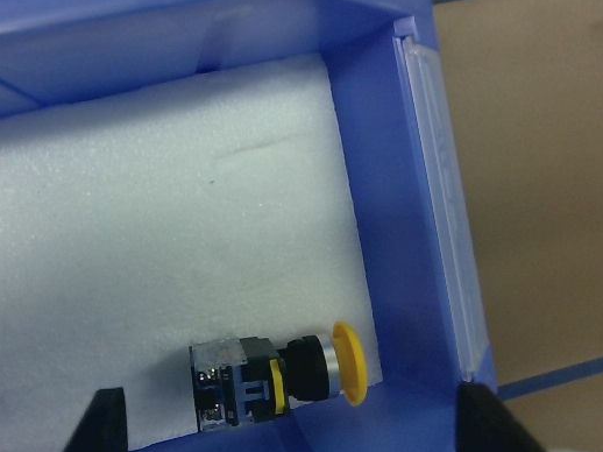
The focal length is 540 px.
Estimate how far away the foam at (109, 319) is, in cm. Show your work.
Physical size ≈ 16.7 cm
Edge pixels: (63, 107), (137, 447)
Apparent size = √((137 - 63)² + (447 - 107)²) = 348 px
Distance = focal length × physical size / apparent size = 540 × 16.7 / 348 = 25.9 cm
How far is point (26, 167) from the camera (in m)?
0.24
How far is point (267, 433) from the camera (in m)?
0.26
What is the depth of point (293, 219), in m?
0.27
